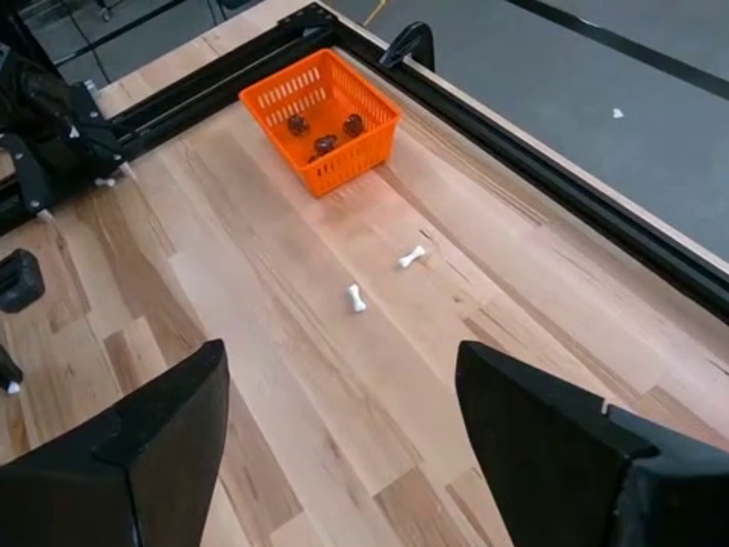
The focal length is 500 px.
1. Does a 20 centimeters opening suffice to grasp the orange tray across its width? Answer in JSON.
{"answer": true}
